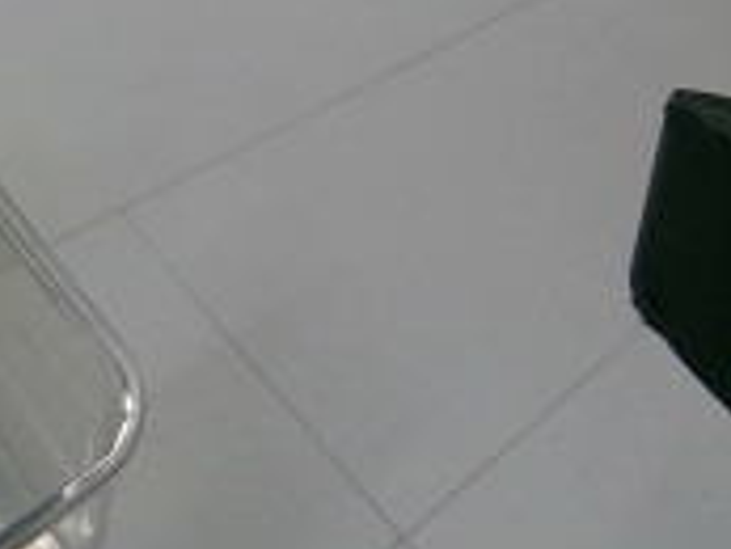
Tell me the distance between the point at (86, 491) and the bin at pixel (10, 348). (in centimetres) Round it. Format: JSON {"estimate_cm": 3}
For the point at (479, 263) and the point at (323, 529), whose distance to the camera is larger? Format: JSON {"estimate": "point at (479, 263)"}
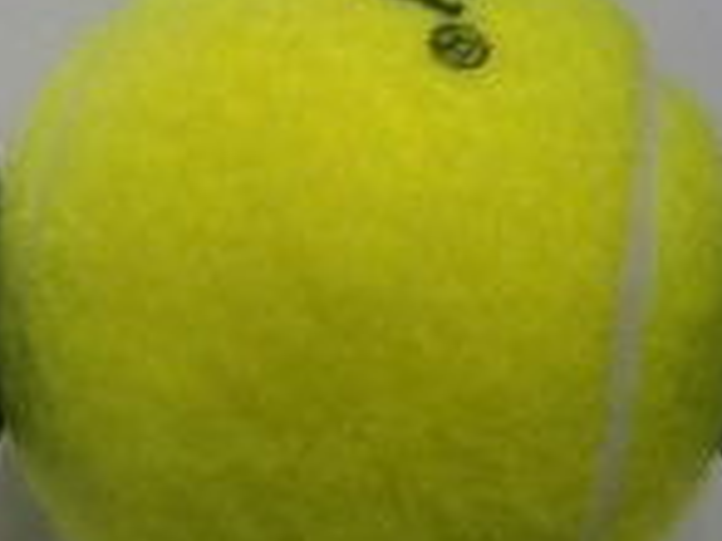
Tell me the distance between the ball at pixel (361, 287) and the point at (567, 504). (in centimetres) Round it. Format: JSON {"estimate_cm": 2}
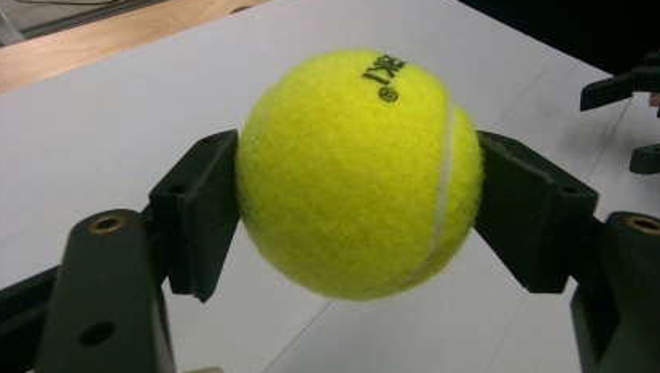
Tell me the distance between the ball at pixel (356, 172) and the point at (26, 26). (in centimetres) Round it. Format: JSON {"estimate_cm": 200}
